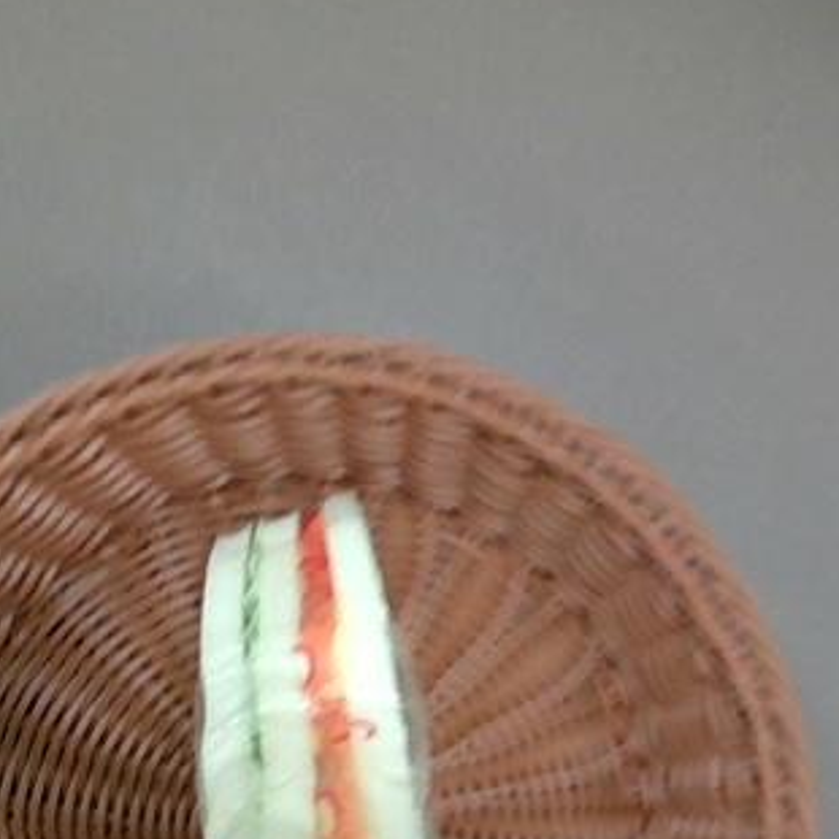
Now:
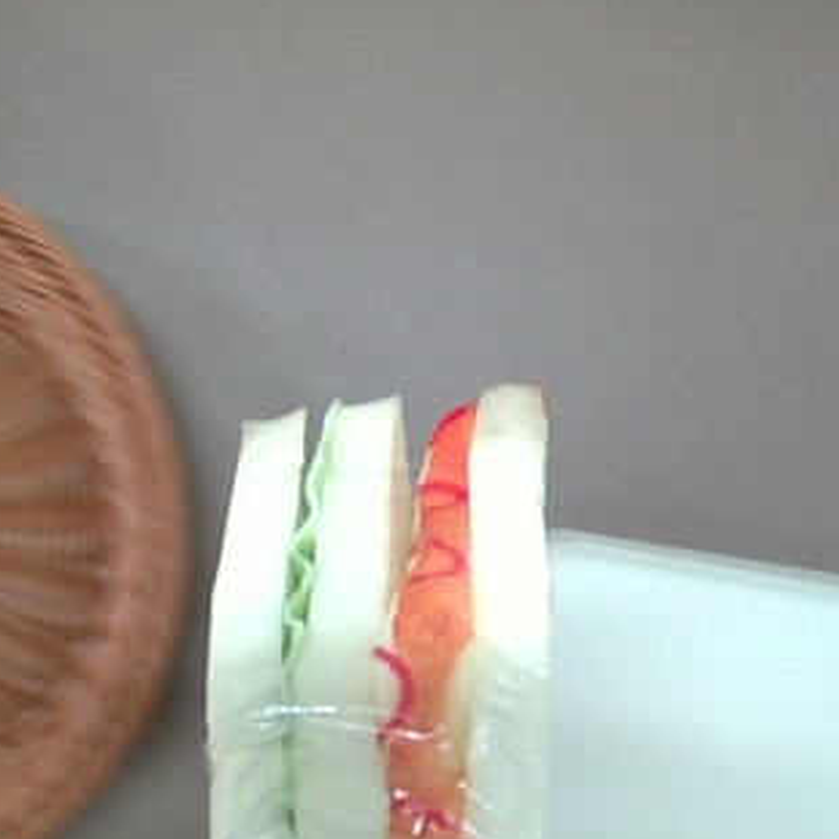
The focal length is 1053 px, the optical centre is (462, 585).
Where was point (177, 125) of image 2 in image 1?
out of view
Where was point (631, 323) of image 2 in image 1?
out of view
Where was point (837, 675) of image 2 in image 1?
out of view
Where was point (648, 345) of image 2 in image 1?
out of view
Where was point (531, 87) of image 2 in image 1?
out of view
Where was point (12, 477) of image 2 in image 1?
out of view
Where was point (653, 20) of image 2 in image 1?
out of view
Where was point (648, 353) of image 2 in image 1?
out of view
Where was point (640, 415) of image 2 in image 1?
out of view
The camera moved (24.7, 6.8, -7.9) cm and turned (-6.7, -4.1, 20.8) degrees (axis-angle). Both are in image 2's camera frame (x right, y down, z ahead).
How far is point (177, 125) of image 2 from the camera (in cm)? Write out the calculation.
Match in image 1: out of view, so can't triangulate
Estimated depth ~ 42.5 cm
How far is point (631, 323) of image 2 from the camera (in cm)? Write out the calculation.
Match in image 1: out of view, so can't triangulate
Estimated depth ~ 44.5 cm
